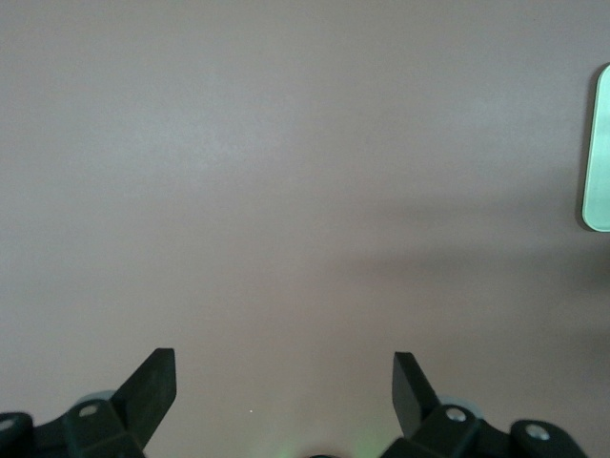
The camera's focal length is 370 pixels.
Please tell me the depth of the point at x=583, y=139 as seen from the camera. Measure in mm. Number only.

587

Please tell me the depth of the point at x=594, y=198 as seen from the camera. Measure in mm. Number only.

598

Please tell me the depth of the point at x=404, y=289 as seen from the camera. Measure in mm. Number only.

632

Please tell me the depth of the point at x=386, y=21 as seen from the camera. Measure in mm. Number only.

564

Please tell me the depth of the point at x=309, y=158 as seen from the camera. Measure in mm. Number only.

601

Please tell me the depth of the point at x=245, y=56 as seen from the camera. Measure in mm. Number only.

577

